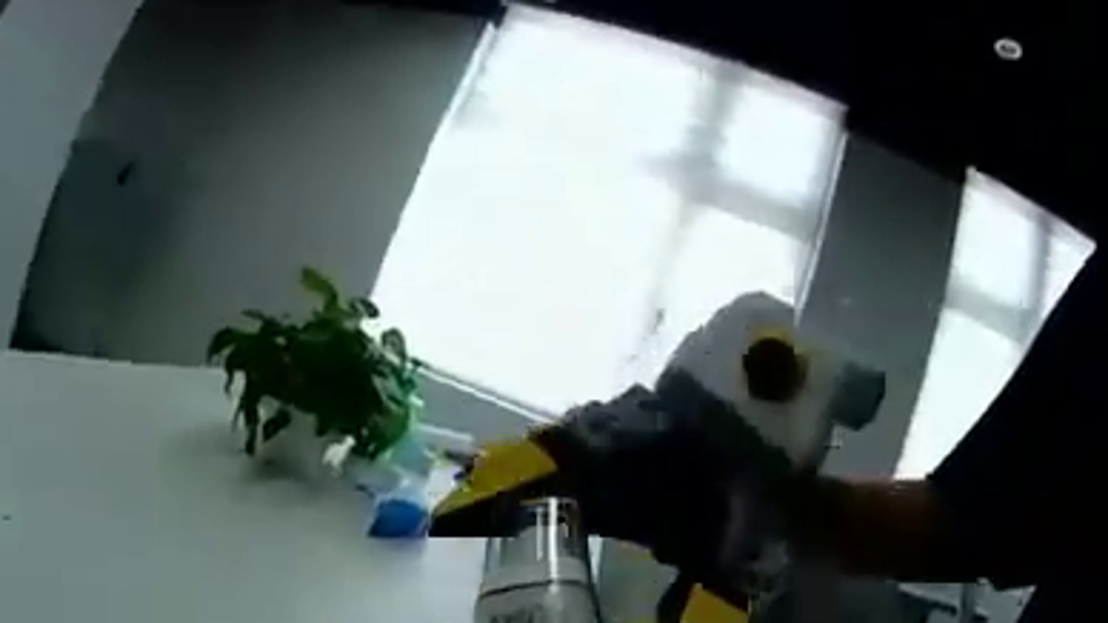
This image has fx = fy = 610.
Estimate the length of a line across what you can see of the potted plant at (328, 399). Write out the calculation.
Physical size ~ 33.3 cm
Edges: (269, 314), (371, 460)
Size in the image = sqrt((371 - 269)**2 + (460 - 314)**2) = 178 px
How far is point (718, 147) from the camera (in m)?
2.51
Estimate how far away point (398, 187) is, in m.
2.66
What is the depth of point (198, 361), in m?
2.69
